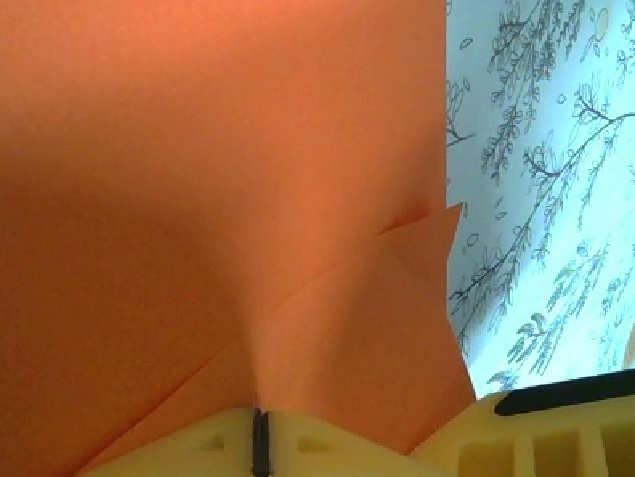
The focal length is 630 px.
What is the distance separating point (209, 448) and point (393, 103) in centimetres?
6.1

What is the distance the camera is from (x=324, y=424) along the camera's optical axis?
0.086m

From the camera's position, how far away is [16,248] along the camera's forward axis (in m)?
0.058

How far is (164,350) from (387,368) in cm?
5.6

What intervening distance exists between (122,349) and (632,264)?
0.864ft

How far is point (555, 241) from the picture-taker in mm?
192

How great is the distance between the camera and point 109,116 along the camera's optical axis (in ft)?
0.205

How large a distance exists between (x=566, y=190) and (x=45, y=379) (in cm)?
16.1

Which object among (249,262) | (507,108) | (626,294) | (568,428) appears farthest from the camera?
(626,294)

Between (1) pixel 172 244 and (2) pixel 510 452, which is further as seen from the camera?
(2) pixel 510 452

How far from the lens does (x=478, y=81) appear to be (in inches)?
4.98

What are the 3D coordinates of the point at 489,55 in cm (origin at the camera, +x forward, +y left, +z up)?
(12.8, -3.4, 3.7)

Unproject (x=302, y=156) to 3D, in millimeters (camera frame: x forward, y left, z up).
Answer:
(89, 2, 12)

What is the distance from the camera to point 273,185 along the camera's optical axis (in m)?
0.085

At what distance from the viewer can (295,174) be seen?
8.9cm

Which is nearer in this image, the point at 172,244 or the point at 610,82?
the point at 172,244

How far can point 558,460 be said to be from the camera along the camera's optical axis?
0.115m

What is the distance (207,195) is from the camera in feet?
0.250

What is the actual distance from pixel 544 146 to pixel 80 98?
13.3 centimetres

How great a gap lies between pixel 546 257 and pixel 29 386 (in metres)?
0.158

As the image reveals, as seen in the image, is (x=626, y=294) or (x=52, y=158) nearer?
(x=52, y=158)

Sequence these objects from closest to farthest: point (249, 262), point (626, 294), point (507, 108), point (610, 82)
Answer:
point (249, 262), point (507, 108), point (610, 82), point (626, 294)

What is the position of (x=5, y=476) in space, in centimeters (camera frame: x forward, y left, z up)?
(6.4, 3.3, -2.5)
